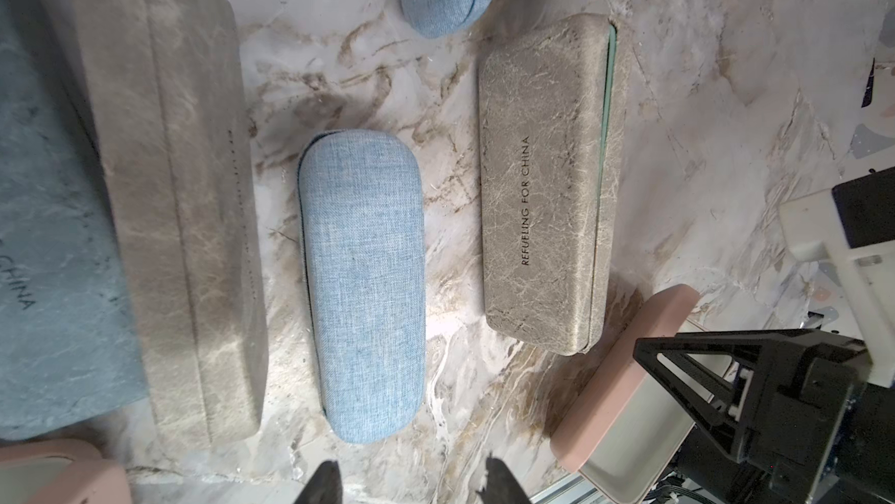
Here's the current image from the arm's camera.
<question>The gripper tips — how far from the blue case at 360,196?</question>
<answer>approx. 10.8 cm</answer>
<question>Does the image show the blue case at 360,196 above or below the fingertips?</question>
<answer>above</answer>
